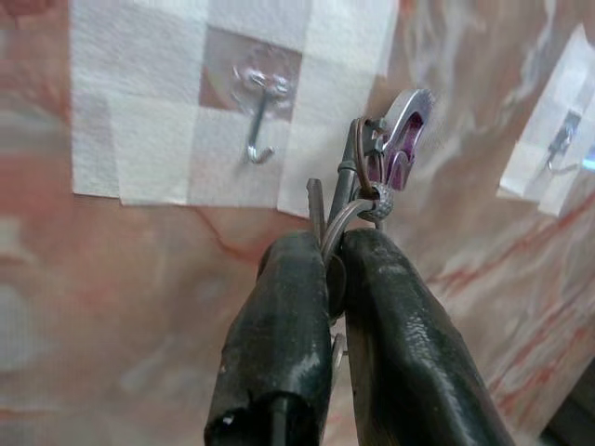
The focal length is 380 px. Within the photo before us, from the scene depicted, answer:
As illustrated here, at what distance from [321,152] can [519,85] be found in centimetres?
12.5

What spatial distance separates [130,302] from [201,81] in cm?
8.3

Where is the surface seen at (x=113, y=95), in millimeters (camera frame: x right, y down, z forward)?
(-52, -36, 109)

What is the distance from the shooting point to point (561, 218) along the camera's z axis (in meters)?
0.278

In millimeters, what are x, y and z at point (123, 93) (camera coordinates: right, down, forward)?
(-50, -37, 110)

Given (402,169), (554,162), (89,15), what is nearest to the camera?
(89,15)

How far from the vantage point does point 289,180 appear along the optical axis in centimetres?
14.9

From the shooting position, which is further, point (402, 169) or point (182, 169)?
point (402, 169)

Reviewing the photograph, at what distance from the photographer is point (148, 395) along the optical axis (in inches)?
6.30

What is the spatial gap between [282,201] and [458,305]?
0.175 meters

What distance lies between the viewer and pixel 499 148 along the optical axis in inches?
8.17

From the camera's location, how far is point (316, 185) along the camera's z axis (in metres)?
0.131

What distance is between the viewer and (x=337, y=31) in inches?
5.25

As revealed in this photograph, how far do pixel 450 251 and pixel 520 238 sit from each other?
7.5 cm

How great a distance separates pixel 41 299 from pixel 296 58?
11.9 centimetres

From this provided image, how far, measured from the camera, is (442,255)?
0.223 metres

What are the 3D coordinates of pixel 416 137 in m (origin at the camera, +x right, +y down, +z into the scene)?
(0.054, -0.034, 0.159)

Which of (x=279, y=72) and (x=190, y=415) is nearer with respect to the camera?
(x=279, y=72)

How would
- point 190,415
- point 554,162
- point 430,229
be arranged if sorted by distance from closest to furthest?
1. point 190,415
2. point 430,229
3. point 554,162

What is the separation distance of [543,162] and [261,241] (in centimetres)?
19.5

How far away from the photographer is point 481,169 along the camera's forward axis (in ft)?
0.680

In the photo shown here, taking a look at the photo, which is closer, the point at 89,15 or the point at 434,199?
the point at 89,15

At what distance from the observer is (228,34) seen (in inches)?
4.60
